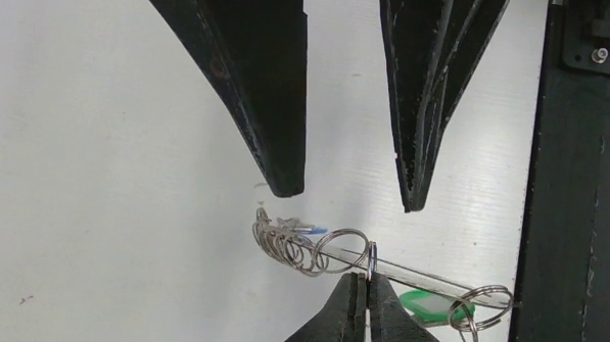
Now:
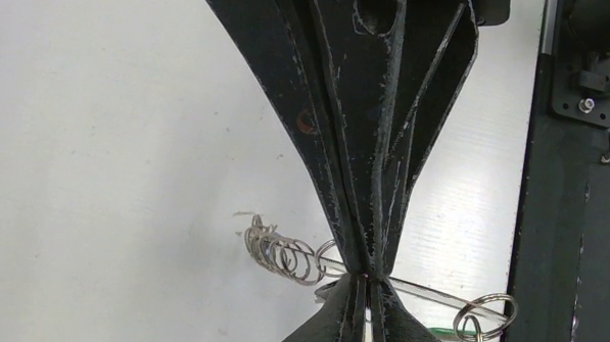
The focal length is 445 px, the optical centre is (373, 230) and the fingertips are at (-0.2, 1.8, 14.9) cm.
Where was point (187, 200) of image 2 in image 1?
[211, 176]
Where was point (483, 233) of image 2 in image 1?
[495, 191]
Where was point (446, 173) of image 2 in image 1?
[456, 133]
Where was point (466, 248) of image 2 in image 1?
[478, 206]
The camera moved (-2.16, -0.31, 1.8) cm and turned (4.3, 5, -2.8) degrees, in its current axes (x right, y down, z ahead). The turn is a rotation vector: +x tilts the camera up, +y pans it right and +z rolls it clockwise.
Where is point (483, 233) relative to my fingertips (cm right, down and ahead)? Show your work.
Same point in image 1: (495, 191)
Lens distortion: small
Corrected for the turn = (495, 191) rotated by (-4.3, -5, 2.8) degrees = (455, 230)
Parallax in x = 455 - 483 = -28 px
Pixels from centre = 455 - 373 = 82 px
Depth = (focal length * move right - pixels from centre * move ahead) / parallax = (445 * (-2.16) - 82 * 1.8) / (-28) = (-961.2 - 147.6) / (-28) = -1108.8 / (-28) = 39.6 cm
Right of the camera = (x - centre x) * depth / focal length = (483 - 373) * 39.6 / 445 = 9.8 cm
Down from the camera = (y - centre y) * depth / focal length = (233 - 230) * 39.6 / 445 = 0.3 cm
Offset = (right, down, depth) - fingertips = (9.8, 0.3, 39.6) - (-0.2, 1.8, 14.9) = (10.0, -1.5, 24.7) cm
Between the fingers? no
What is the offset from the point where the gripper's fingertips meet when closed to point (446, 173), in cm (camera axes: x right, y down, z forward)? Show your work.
Same point in image 1: (456, 133)
Lens distortion: small
Corrected for the turn = (456, 133) rotated by (-4.3, -5, 2.8) degrees = (419, 172)
Parallax in x = 419 - 446 = -27 px
Pixels from centre = 419 - 373 = 46 px
Depth = (focal length * move right - pixels from centre * move ahead) / parallax = (445 * (-2.16) - 46 * 1.8) / (-27) = (-961.2 - 82.8) / (-27) = -1044 / (-27) = 38.7 cm
Right of the camera = (x - centre x) * depth / focal length = (446 - 373) * 38.7 / 445 = 6.3 cm
Down from the camera = (y - centre y) * depth / focal length = (173 - 230) * 38.7 / 445 = -5.0 cm
Offset = (right, down, depth) - fingertips = (6.3, -5.0, 38.7) - (-0.2, 1.8, 14.9) = (6.5, -6.8, 23.8) cm
Between the fingers? no
